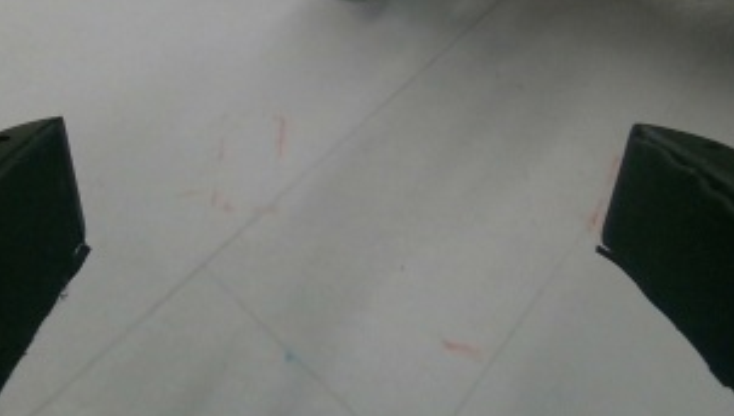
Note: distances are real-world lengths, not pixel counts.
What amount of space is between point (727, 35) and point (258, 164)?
248 mm

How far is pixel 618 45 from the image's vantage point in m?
0.264

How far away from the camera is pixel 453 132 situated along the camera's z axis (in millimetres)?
222

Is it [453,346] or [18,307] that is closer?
[18,307]

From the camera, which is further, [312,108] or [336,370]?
[312,108]

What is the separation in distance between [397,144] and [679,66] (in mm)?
151

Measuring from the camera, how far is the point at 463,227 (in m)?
0.203

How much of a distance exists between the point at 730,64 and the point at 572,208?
13.1cm

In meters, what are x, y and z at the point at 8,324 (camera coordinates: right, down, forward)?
(-0.048, 0.016, 0.066)

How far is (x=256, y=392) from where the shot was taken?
162 mm

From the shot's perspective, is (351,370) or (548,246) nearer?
(351,370)

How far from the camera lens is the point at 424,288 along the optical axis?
0.619 feet

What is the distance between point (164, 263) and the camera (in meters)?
0.174

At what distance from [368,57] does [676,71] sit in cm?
14.9

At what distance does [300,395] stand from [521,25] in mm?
197

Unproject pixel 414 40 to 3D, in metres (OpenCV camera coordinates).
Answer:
(0.021, -0.077, 0.241)

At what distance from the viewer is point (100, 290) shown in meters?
0.166

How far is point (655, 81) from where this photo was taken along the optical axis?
0.257 m

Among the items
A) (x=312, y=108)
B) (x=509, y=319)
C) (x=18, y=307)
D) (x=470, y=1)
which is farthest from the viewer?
(x=470, y=1)

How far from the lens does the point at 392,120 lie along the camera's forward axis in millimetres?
219

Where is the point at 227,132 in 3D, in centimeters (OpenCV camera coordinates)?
(-5.5, -3.0, 20.2)

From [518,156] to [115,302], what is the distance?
163 mm

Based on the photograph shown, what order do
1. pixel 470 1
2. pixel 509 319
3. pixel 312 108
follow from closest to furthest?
pixel 509 319 → pixel 312 108 → pixel 470 1
